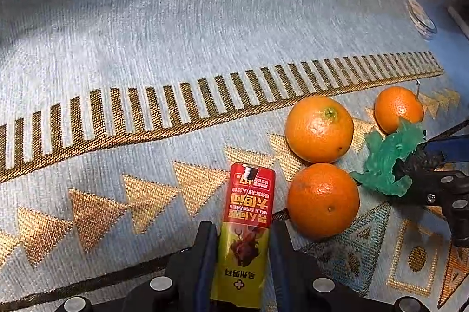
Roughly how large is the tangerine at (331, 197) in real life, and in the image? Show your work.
Real size: about 3.4 cm
Edge pixels: (287, 209), (358, 191)
Apparent size = sqrt((358 - 287)^2 + (209 - 191)^2) = 73 px
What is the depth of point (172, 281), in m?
0.08
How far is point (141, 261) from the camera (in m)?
0.12
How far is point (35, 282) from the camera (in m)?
0.10
